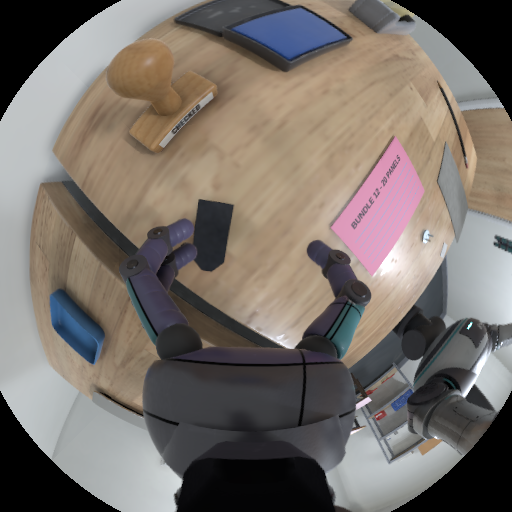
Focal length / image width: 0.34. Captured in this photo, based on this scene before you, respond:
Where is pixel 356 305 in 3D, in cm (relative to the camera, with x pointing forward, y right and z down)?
(5.7, 3.8, 1.9)

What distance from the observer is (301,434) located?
0.053ft

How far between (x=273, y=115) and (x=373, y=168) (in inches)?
3.78

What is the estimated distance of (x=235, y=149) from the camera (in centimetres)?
10.4

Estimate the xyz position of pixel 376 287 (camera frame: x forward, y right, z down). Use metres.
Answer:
(0.158, 0.132, 0.035)

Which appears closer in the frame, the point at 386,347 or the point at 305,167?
the point at 305,167

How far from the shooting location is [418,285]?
173mm

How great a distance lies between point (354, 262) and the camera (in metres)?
0.143

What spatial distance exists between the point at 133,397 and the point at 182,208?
372mm

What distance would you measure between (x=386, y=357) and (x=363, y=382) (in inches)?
24.09

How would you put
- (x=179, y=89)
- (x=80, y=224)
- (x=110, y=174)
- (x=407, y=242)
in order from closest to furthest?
(x=179, y=89)
(x=110, y=174)
(x=80, y=224)
(x=407, y=242)

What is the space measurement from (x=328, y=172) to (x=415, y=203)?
0.396 ft

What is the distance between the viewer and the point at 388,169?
114 millimetres

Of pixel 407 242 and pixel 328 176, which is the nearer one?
pixel 328 176

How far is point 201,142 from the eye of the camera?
0.099m

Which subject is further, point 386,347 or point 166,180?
point 386,347

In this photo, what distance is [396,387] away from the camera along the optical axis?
1.706 meters

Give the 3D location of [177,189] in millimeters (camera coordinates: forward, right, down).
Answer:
(108, -55, -47)

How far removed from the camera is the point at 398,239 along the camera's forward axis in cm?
14.2

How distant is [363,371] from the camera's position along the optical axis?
174.0 centimetres

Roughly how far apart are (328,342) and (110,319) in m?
0.209

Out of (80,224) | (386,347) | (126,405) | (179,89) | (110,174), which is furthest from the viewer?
(386,347)

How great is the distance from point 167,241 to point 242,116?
10.0 centimetres
